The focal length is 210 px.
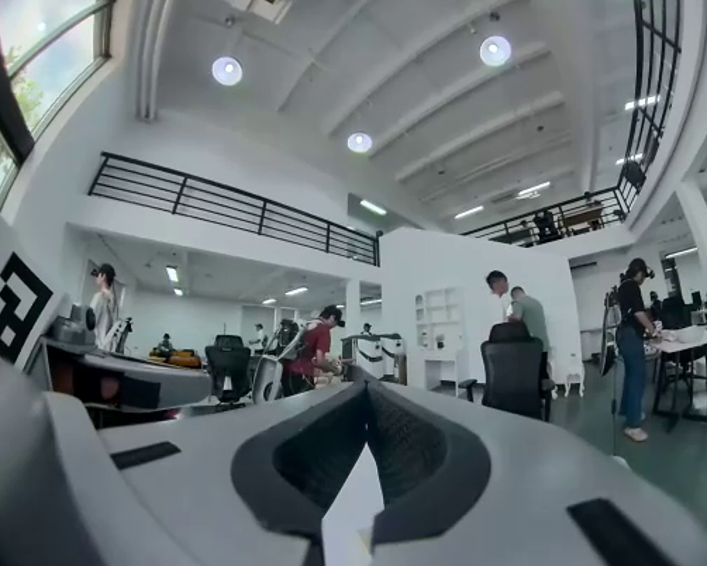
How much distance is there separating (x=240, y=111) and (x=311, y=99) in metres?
1.519

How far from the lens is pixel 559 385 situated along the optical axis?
6.623 feet

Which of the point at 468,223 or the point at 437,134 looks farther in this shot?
the point at 468,223

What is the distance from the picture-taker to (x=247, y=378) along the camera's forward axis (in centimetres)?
218.5

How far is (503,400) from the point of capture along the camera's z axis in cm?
131.2

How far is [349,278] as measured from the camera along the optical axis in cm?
448.7

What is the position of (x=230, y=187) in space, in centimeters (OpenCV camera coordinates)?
(-213.2, -161.1, 323.2)

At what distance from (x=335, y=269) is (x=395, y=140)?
3649mm

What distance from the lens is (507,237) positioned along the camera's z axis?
13.531ft

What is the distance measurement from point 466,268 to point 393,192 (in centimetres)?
357.1

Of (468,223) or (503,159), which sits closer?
(503,159)

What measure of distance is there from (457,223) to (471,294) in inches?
197.91

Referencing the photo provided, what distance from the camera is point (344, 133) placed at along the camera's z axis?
4595 millimetres

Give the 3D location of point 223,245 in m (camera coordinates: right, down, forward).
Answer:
(-2.018, -0.568, 3.023)

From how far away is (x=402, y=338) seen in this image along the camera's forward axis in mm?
4102

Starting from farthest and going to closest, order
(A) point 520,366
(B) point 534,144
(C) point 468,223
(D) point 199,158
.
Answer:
1. (C) point 468,223
2. (B) point 534,144
3. (D) point 199,158
4. (A) point 520,366

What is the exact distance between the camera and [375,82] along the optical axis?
125.81 inches

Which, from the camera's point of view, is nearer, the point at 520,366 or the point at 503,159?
the point at 520,366

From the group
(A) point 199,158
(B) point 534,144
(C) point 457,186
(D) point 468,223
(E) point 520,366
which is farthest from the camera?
(D) point 468,223

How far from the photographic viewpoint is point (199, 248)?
2797 millimetres

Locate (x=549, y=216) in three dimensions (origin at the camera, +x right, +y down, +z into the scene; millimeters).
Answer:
(4252, -1471, 3421)

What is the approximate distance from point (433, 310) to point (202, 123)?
563.2 cm

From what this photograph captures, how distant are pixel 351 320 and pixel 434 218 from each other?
491.6 cm
